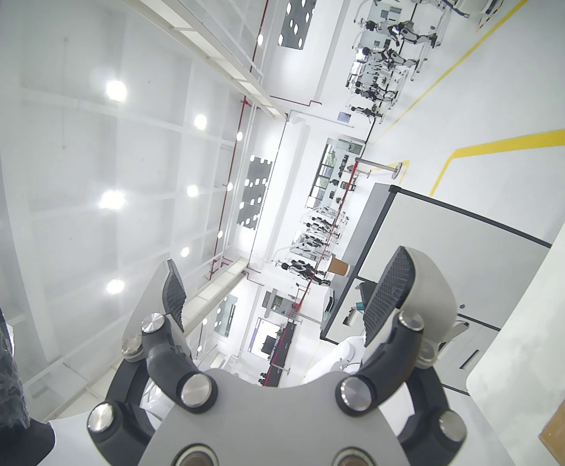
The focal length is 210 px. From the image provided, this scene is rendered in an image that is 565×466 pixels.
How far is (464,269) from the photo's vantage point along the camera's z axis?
72.2 cm

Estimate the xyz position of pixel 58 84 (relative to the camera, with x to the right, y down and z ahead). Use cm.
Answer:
(-316.1, -221.8, 279.4)

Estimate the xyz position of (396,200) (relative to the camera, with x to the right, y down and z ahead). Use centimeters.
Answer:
(40.9, -11.7, 72.5)

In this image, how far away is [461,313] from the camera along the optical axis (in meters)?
0.774

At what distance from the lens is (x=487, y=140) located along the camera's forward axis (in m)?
1.611

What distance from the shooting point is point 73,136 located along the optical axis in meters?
3.203

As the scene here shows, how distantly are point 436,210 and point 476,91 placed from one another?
96.29 inches

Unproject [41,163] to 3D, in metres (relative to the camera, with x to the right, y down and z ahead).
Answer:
(-3.466, -1.074, 2.943)

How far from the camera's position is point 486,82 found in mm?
1850

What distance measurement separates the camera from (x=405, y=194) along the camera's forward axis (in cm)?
70.9

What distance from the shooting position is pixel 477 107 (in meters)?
1.887

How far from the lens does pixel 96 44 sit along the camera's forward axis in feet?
9.880

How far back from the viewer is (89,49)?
9.697ft
